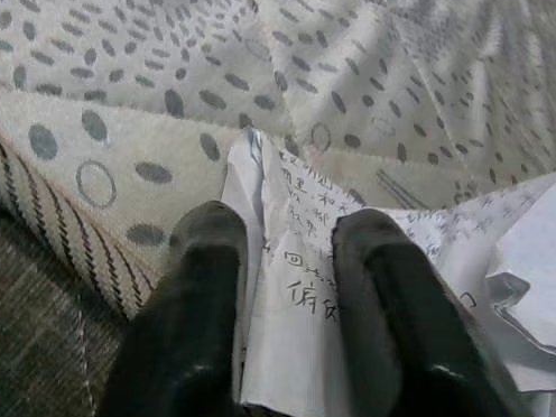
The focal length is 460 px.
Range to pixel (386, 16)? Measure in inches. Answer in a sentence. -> Looking through the camera, pixel (386, 16) is about 9.4 inches away.
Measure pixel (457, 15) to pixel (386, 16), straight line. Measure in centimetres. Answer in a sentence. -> In the real scene, pixel (457, 15) and pixel (386, 16) are separated by 11.0 centimetres, point to point.
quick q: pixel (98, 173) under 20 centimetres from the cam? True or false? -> true
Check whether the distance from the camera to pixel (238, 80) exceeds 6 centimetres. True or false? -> true
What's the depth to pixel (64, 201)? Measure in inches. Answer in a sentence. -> The distance from the camera to pixel (64, 201) is 3.5 inches.
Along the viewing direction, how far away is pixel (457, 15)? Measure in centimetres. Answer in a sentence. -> Seen from the camera, pixel (457, 15) lies at a depth of 31.8 centimetres.
